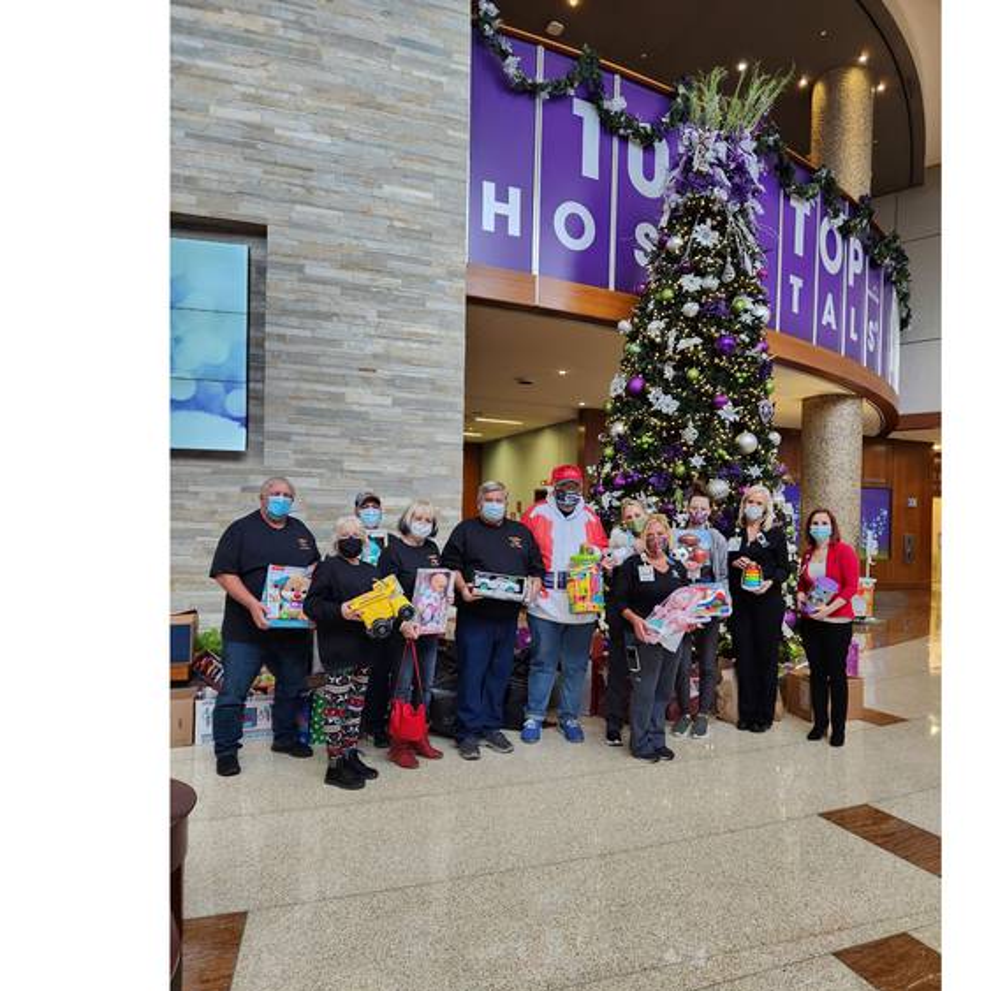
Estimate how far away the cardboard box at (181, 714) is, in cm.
412.5
